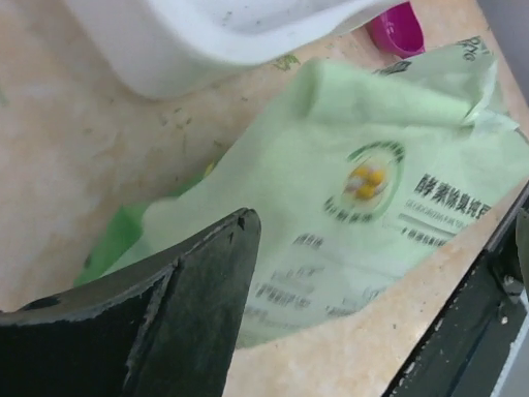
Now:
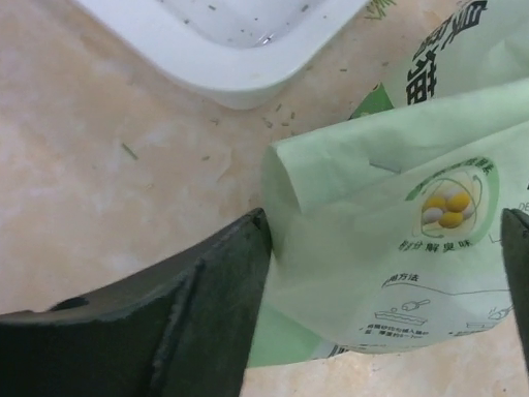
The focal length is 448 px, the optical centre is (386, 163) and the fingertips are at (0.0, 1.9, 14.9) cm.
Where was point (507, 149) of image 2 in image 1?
[417, 147]
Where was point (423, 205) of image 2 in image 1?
[352, 171]
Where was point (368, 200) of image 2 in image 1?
[335, 137]
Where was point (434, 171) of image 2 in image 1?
[375, 139]
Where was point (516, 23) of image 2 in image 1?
[434, 72]
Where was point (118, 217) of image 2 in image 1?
out of view
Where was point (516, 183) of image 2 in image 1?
[411, 180]
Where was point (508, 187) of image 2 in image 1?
[406, 182]
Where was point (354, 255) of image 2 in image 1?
[296, 193]
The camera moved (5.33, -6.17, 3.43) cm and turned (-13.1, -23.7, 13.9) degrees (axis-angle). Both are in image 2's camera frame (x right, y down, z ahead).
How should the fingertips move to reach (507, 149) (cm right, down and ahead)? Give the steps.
Same point in image 1: (417, 147)
Lens distortion: small
Corrected for the turn = (417, 147) rotated by (13.1, 23.7, -13.9) degrees = (605, -1)
Shift in y = -1 - 149 = -150 px
Pixels from centre = -1 - 163 = -164 px
Depth = (focal length * move down - pixels from centre * move ahead) / shift = (448 * (-6.17) - (-164) * 3.43) / (-150) = (-2764.16 - (-562.52)) / (-150) = -2201.64 / (-150) = 14.7 cm
Right of the camera = (x - centre x) * depth / focal length = (507 - 386) * 14.7 / 448 = 4.0 cm
Down from the camera = (y - centre y) * depth / focal length = (149 - 163) * 14.7 / 448 = -0.5 cm
From the fingertips = (right, down, depth) - fingertips = (4.0, -0.5, 14.7) - (0.0, 1.9, 14.9) = (4.0, -2.4, -0.2) cm
Between the fingers? no
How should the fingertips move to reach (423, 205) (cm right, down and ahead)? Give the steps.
Same point in image 1: (352, 171)
Lens distortion: small
Corrected for the turn = (352, 171) rotated by (13.1, 23.7, -13.9) degrees = (534, 49)
Shift in y = 49 - 205 = -156 px
Pixels from centre = 49 - 163 = -114 px
Depth = (focal length * move down - pixels from centre * move ahead) / shift = (448 * (-6.17) - (-114) * 3.43) / (-156) = (-2764.16 - (-391.02)) / (-156) = -2373.14 / (-156) = 15.2 cm
Right of the camera = (x - centre x) * depth / focal length = (423 - 386) * 15.2 / 448 = 1.3 cm
Down from the camera = (y - centre y) * depth / focal length = (205 - 163) * 15.2 / 448 = 1.4 cm
From the fingertips = (right, down, depth) - fingertips = (1.3, 1.4, 15.2) - (0.0, 1.9, 14.9) = (1.3, -0.5, 0.3) cm
Between the fingers? maybe
